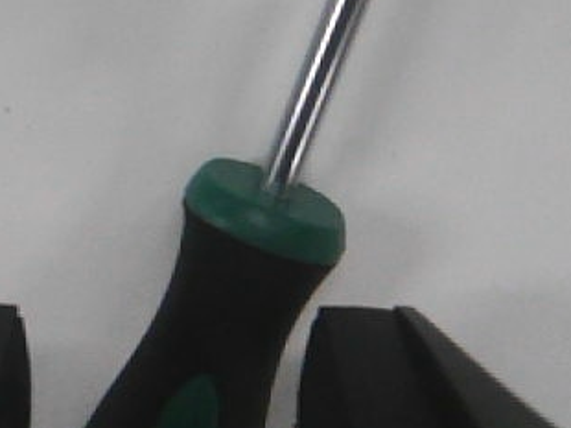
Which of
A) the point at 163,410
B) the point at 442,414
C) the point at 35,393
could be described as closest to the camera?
the point at 442,414

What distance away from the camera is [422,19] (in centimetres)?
14.4

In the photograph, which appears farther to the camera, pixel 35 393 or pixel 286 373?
pixel 35 393

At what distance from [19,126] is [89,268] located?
28 mm

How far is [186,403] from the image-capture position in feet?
0.40

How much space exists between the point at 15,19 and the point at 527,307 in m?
0.10

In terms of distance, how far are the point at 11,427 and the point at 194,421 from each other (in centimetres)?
2.8

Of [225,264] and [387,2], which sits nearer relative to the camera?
[225,264]

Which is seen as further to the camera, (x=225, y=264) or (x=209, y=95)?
(x=209, y=95)

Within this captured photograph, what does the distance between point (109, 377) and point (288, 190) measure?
56 mm

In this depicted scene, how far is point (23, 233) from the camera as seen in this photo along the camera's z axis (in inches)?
6.23

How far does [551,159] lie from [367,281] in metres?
0.04

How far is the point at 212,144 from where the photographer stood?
5.97 inches

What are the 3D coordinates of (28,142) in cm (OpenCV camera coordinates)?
(-4.4, -1.2, 15.3)

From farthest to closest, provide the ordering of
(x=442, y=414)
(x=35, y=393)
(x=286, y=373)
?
(x=35, y=393), (x=286, y=373), (x=442, y=414)

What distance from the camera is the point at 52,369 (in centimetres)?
16.5

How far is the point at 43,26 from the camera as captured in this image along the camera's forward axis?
14.6 centimetres

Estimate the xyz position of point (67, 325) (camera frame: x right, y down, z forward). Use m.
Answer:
(-0.039, 0.020, 0.164)

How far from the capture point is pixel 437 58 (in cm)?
14.6

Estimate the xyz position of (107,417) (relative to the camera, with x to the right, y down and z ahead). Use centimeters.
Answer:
(-2.4, 2.7, 12.2)

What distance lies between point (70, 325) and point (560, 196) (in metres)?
0.09

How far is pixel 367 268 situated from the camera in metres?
0.16

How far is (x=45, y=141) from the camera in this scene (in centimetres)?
15.2
